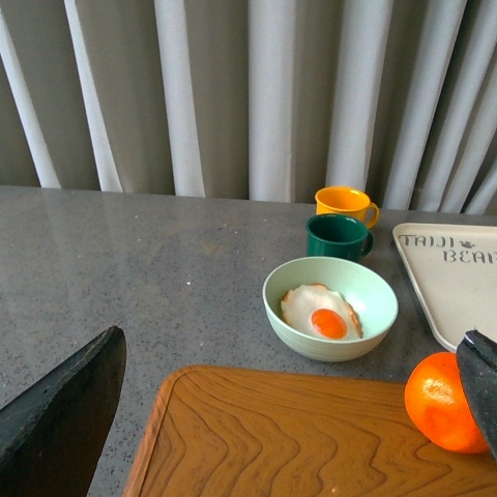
**what correction lines the end effector up with the orange @ 434,398? horizontal and vertical
(in mm) Answer in a sentence.**
For the TCP to aim directly at the orange @ 434,398, the required in-plane correction is 121 millimetres to the right and 163 millimetres down.

**L/R offset to the fried egg from the tips? (in mm) Answer in a sentence.**
The lateral shift required before the jaws line up with the fried egg is 57 millimetres to the right.

**What advance is still needed to bring the fingertips level with the fried egg? (in mm) Answer in a sentence.**
Looking down the gripper's axis, the fingertips are behind the fried egg by 257 millimetres.

**Would the hand remain short of the orange @ 434,398 following a 200 millimetres forward move along its axis? (yes/no)**
no

